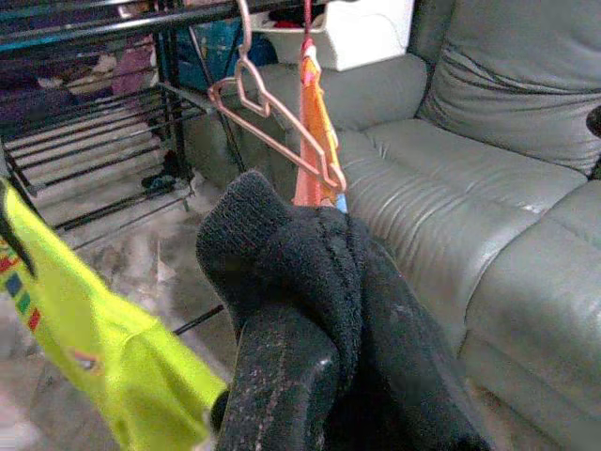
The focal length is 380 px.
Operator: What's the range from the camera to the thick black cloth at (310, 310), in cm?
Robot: roughly 7 cm
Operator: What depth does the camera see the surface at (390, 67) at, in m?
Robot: roughly 1.09 m
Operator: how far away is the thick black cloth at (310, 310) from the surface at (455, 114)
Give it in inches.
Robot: roughly 44 in
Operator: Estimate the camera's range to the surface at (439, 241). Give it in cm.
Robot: roughly 70 cm
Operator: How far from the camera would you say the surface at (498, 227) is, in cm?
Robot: roughly 70 cm
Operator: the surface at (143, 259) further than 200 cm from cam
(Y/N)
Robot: N
